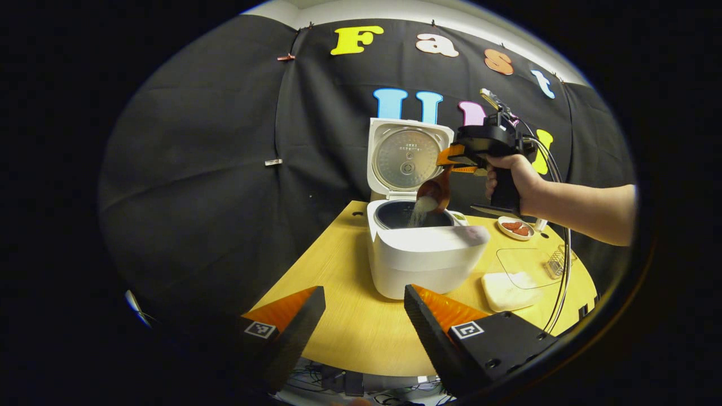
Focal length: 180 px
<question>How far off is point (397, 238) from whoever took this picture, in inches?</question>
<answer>11.3</answer>
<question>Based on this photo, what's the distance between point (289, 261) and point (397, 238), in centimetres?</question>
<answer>94.3</answer>
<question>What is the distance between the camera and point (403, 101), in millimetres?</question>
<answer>702</answer>
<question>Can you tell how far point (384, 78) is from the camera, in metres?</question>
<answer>0.657</answer>
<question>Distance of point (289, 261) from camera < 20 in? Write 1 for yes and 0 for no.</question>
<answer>0</answer>
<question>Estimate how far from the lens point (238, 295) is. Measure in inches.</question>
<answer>24.7</answer>
